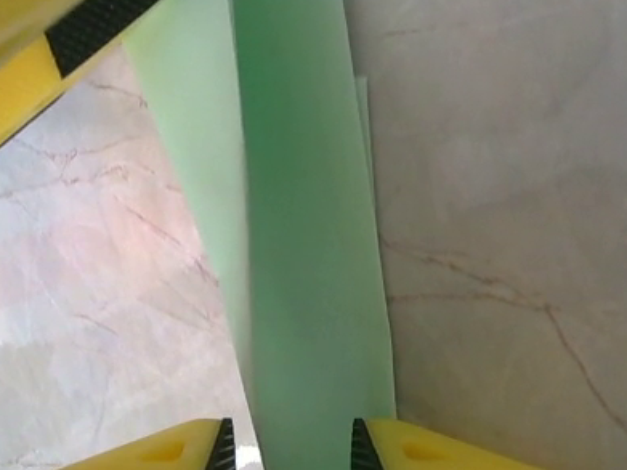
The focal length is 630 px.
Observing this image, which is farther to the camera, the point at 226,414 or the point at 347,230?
the point at 226,414

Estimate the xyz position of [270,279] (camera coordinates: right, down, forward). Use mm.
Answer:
(-7, 7, 100)

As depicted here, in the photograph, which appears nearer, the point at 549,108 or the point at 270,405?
the point at 549,108

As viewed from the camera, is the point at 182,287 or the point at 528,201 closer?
the point at 528,201

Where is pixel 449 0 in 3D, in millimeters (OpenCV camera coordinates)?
(16, -28, 74)

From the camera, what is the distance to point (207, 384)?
0.419 ft

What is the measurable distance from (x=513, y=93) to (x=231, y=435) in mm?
59

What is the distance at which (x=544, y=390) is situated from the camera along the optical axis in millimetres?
82

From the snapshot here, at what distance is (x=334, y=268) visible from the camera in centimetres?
9.3

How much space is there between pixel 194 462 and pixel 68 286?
9.2 cm

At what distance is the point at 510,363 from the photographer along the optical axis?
8.3cm

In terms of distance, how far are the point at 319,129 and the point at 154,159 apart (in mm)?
43

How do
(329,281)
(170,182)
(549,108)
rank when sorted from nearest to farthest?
(549,108) → (329,281) → (170,182)

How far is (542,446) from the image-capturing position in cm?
8.4

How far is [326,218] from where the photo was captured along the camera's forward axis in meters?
0.091

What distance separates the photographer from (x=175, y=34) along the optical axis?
0.323ft

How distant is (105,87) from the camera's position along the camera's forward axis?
0.396ft

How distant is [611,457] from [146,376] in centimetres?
9.7

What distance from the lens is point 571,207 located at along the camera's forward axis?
7.3 centimetres

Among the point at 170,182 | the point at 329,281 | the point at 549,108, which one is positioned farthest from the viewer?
the point at 170,182

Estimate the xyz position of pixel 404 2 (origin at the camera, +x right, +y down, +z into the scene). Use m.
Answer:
(0.011, -0.029, 0.077)

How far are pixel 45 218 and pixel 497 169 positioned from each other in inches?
4.52
